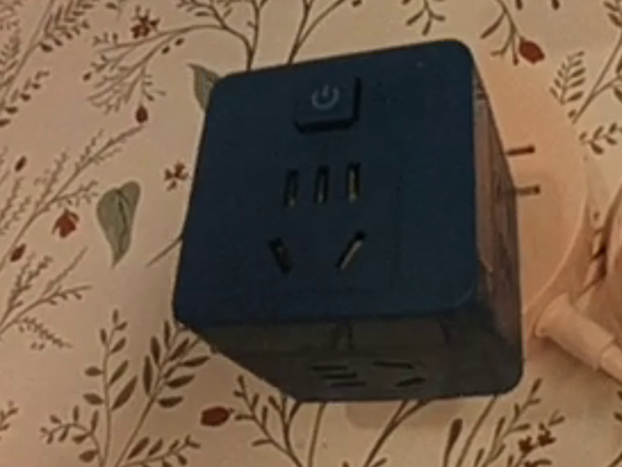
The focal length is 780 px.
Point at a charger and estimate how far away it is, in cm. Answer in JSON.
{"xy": [347, 265], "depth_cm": 13.6}
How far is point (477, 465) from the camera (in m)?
0.19
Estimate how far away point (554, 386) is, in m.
0.20
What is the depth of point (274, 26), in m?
0.30
